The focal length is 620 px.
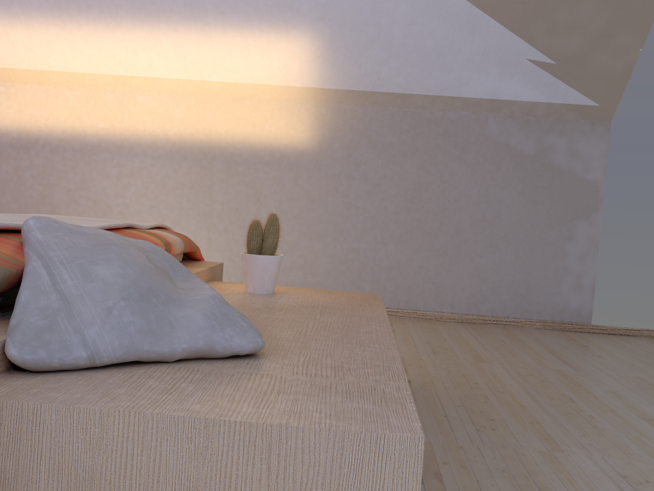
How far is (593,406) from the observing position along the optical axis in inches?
82.9

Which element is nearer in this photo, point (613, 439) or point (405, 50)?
point (613, 439)

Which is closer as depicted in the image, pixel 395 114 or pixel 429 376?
pixel 429 376

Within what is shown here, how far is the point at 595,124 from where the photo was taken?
3.59 m

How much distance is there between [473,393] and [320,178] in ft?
6.10

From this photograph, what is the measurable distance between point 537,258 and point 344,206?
118cm

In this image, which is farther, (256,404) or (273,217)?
(273,217)

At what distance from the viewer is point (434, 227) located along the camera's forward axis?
3.67 m

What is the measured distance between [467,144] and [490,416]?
2.08 metres

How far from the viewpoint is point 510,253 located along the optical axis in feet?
12.0

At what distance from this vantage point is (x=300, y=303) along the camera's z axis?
1912 millimetres

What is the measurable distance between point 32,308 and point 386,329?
2.80 ft

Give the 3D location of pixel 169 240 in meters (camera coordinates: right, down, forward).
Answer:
(-0.54, -0.02, 2.11)

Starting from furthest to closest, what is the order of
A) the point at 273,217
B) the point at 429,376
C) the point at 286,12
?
the point at 286,12
the point at 429,376
the point at 273,217

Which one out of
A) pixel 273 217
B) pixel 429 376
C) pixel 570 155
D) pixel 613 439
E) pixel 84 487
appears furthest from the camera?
pixel 570 155

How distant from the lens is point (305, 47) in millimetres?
3416

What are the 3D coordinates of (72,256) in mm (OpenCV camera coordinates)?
(-479, 20, 1166)

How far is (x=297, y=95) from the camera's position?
3.64 metres

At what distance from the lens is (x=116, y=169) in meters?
3.74

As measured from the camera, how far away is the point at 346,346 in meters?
1.33

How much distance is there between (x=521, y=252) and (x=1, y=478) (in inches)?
127

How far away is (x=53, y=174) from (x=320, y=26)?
1842 millimetres

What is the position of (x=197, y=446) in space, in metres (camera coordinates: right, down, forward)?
(-0.17, 0.27, 0.83)
